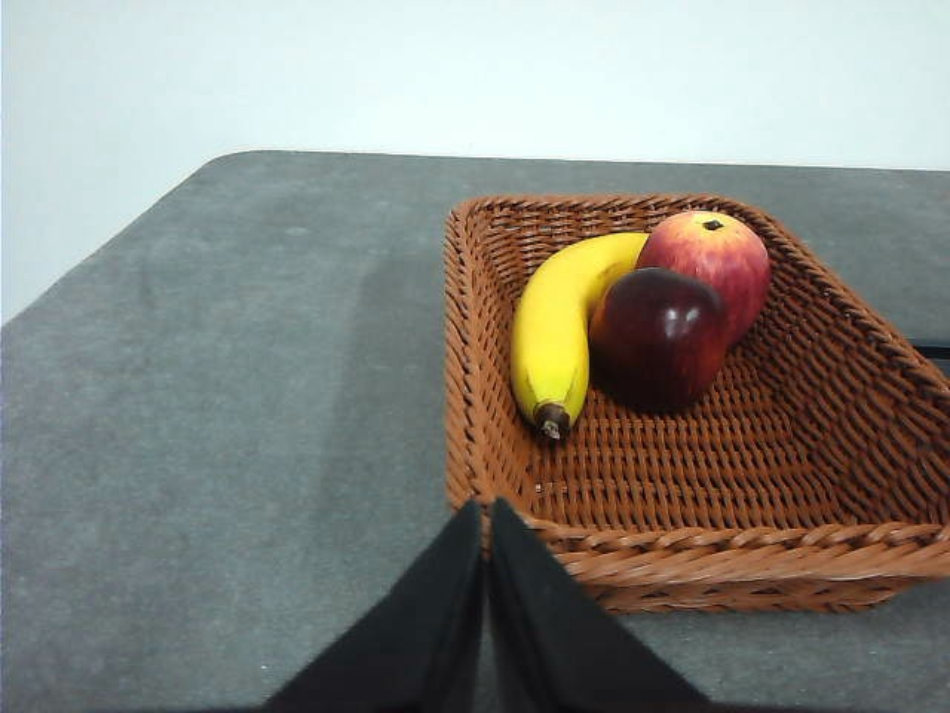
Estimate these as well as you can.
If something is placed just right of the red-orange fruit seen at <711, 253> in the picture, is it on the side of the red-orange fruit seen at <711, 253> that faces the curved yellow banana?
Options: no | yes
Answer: no
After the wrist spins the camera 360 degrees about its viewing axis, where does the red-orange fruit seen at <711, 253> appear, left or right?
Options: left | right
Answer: right
